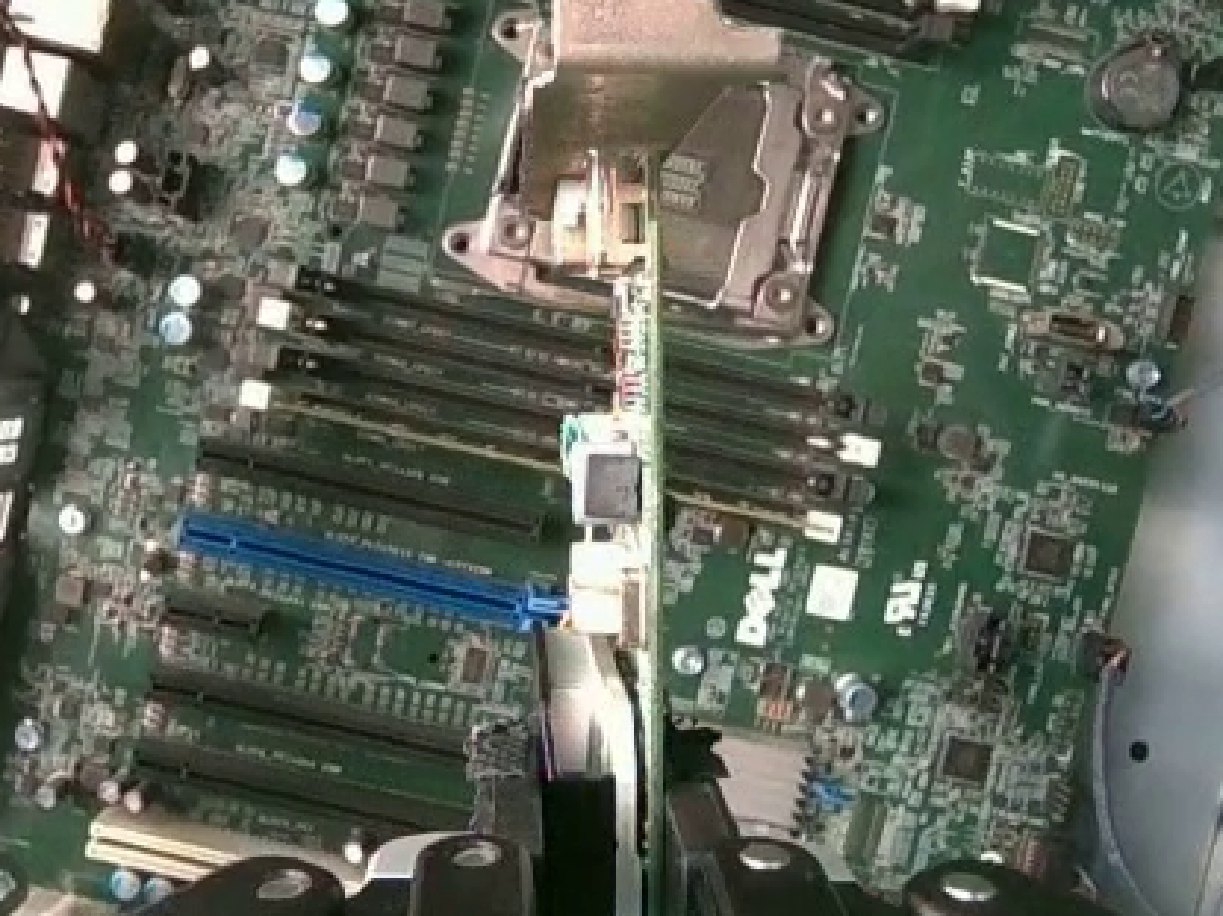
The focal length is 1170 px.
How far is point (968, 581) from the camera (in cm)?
30.5
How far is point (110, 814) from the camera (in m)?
0.30
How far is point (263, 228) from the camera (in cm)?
29.7
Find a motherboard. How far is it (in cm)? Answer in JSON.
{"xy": [328, 346], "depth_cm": 29.8}
